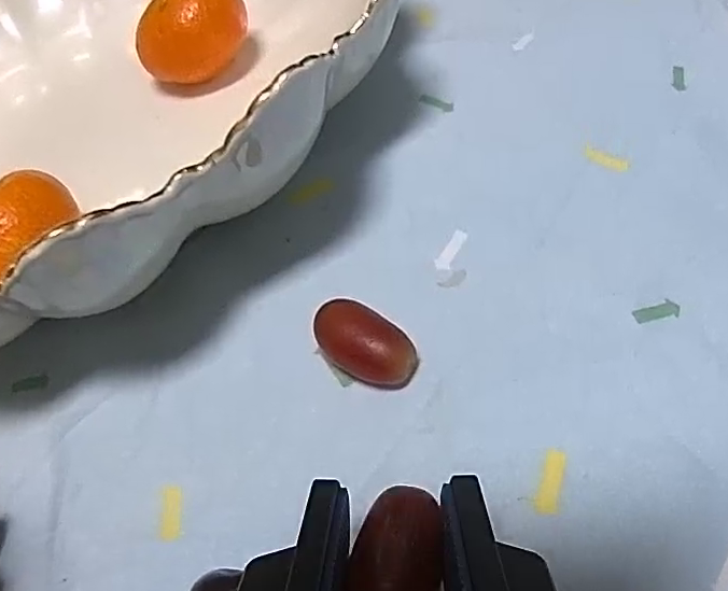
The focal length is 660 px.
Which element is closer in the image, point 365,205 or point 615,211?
point 615,211

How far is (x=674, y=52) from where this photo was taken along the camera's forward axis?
231 millimetres

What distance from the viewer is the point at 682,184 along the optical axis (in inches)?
7.60

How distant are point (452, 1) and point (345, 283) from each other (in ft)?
0.520

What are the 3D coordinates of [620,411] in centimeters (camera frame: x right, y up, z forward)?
(6.4, -2.9, 15.5)

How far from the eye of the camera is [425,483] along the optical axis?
0.509ft

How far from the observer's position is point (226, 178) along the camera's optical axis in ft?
0.520

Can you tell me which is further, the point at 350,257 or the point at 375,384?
the point at 350,257

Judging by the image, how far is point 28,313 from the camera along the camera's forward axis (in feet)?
0.507

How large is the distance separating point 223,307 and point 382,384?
2.31 inches

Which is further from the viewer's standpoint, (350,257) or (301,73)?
(350,257)

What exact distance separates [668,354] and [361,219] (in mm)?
102

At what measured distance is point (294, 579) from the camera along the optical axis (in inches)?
3.39

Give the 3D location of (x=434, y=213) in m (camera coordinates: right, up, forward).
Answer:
(0.022, 0.025, 0.205)

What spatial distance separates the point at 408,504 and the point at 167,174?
16.1 centimetres

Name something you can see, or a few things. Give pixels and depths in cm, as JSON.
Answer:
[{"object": "red grape", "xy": [394, 574], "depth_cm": 10.4}, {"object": "bench", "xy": [707, 337], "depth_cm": 16.1}]

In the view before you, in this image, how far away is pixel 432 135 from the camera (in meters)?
0.226

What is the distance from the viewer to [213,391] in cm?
18.2
